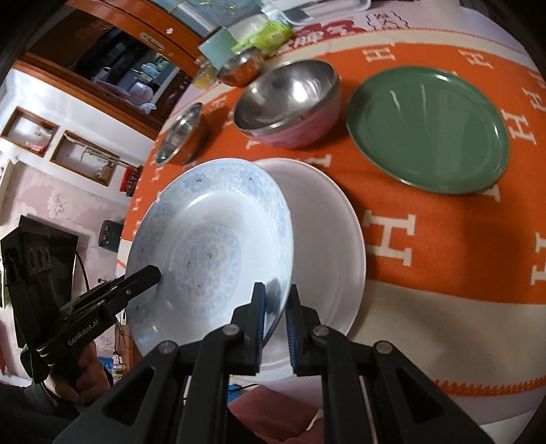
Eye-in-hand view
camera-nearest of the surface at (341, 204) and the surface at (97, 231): the surface at (341, 204)
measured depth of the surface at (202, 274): 16.3 centimetres
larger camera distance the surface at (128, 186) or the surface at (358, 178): the surface at (128, 186)
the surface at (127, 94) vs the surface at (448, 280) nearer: the surface at (448, 280)
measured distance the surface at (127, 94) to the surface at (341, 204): 161.5 centimetres
